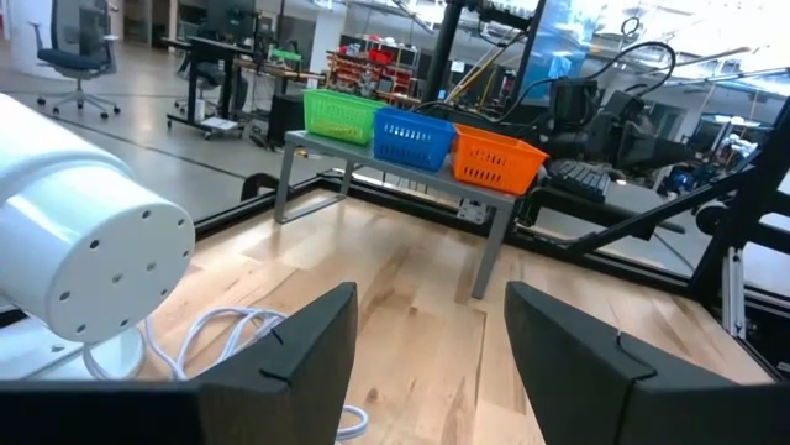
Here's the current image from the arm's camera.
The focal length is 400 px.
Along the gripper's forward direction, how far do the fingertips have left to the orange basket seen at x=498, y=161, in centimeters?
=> Approx. 40.1 cm.
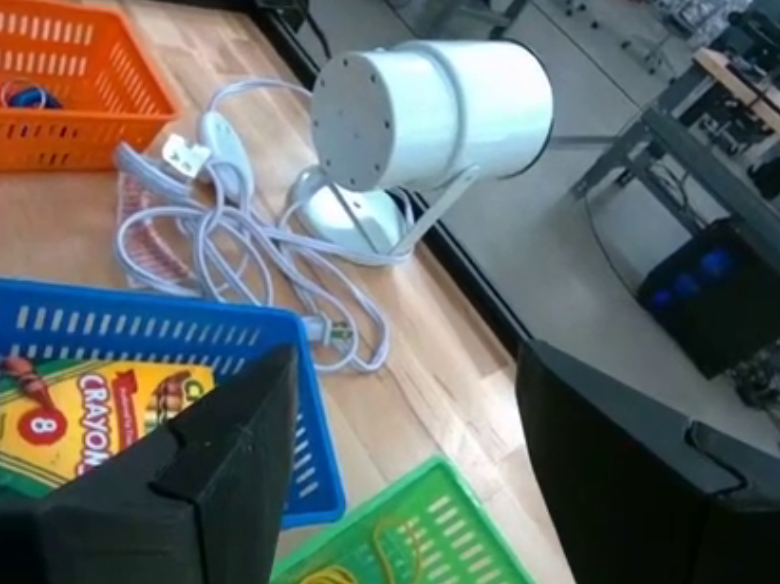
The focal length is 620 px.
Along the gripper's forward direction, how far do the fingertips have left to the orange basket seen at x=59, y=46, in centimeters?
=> Approx. 35.1 cm.
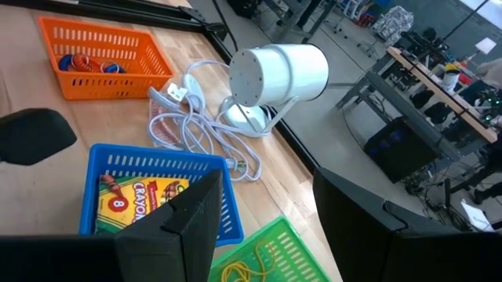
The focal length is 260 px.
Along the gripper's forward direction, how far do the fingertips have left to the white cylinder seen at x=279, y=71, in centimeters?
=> Approx. 30.3 cm.
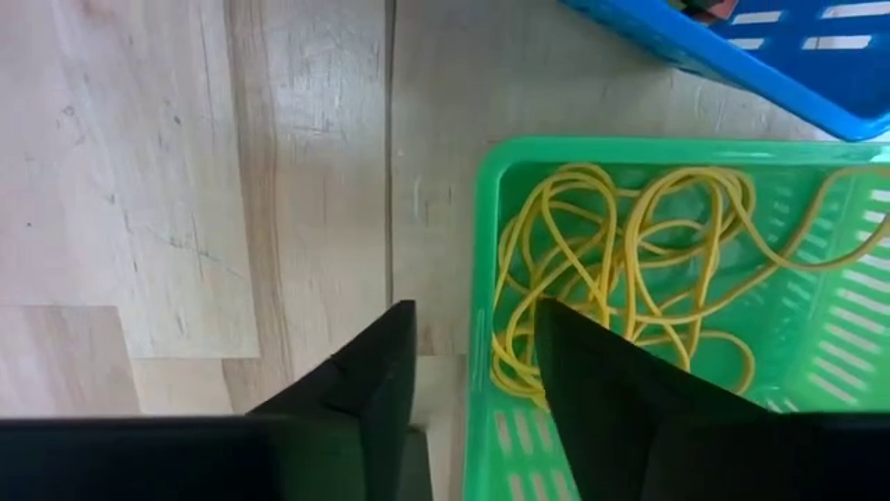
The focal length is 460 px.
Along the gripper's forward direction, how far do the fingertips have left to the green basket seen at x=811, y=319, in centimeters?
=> Approx. 5.1 cm.
